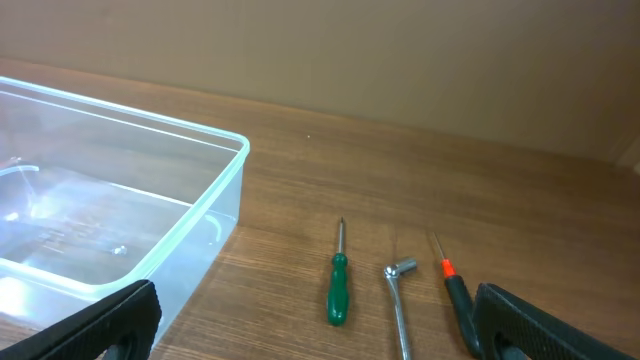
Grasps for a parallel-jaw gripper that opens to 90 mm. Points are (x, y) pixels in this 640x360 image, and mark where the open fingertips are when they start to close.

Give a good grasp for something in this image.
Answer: [[315, 286], [357, 291]]

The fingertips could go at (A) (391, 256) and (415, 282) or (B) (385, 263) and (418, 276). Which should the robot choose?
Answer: A

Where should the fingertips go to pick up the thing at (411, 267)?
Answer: [[387, 252], [416, 288]]

